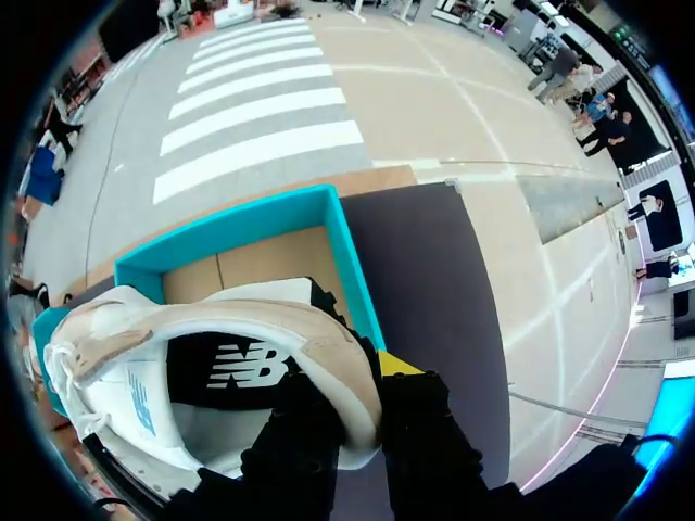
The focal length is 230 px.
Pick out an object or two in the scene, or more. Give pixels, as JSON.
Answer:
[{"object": "beige shoe", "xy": [185, 346]}]

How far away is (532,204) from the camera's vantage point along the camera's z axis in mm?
1617

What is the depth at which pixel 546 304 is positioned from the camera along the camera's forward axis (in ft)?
4.817

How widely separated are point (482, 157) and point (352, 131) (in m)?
1.084

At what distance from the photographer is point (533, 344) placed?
1381mm

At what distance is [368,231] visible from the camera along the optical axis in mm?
426

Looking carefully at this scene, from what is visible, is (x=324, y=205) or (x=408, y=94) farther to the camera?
(x=408, y=94)

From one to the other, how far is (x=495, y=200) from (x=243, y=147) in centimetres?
181.4

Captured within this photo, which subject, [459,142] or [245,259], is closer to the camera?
[245,259]

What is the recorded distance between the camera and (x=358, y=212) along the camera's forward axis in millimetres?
430

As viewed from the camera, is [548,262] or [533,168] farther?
[533,168]

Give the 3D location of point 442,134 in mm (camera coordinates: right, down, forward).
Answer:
(627, -1043, 1499)

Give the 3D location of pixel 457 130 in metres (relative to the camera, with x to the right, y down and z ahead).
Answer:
(0.795, -1.138, 1.548)

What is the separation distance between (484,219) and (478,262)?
1.182m

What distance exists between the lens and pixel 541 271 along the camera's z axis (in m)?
1.502

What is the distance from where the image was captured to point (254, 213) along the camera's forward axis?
0.882ft

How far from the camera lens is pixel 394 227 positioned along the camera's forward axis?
43.8cm

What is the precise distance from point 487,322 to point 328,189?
427mm
